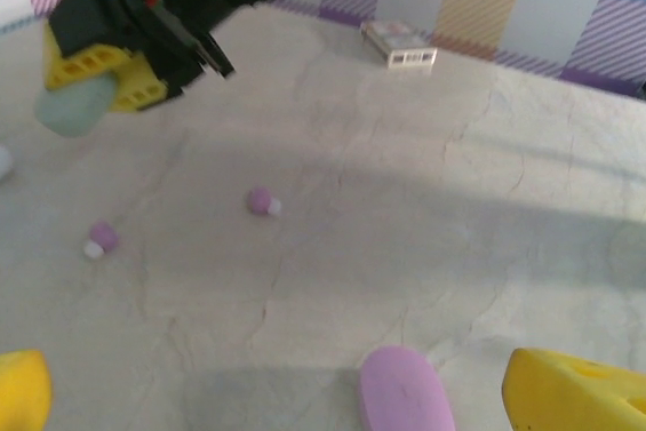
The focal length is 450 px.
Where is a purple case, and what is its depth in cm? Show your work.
Location: (407, 408)
Endpoints: (362, 420), (449, 403)
Span in pixels = sqrt((449 - 362)^2 + (420 - 403)^2) = 89 px
Physical span: about 4.3 cm
Depth = focal length * physical span / span in pixels = 450 * 4.3 / 89 = 21.7 cm
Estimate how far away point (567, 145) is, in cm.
42.0
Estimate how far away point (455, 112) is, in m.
0.45
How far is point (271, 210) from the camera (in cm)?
33.0
